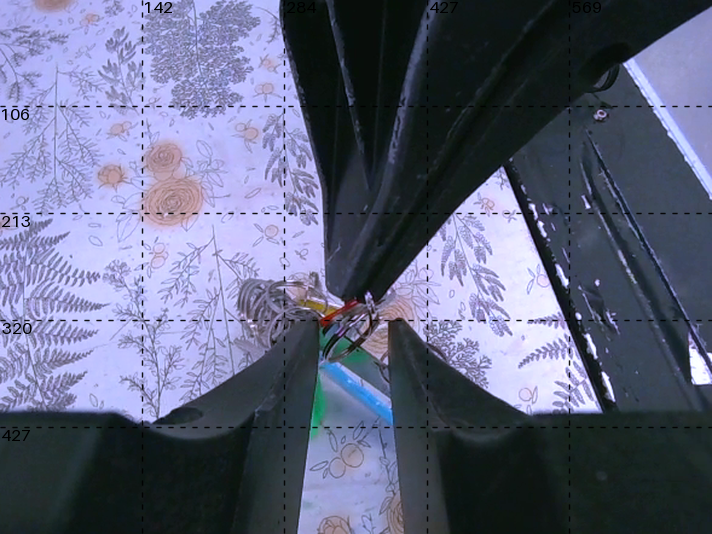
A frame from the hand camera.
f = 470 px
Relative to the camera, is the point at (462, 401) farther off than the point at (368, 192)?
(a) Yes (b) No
b
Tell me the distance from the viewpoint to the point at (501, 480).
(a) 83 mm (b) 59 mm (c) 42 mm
c
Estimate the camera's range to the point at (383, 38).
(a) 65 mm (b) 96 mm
b
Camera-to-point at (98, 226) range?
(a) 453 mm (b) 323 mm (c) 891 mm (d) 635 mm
b
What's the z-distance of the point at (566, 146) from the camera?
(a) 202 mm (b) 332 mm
b
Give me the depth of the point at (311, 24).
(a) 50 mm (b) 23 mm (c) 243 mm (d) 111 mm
d
